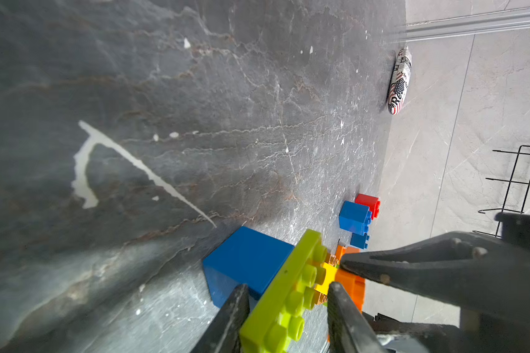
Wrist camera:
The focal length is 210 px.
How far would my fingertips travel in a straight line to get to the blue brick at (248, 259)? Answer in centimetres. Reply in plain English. Around 2.7 centimeters to the blue brick at (248, 259).
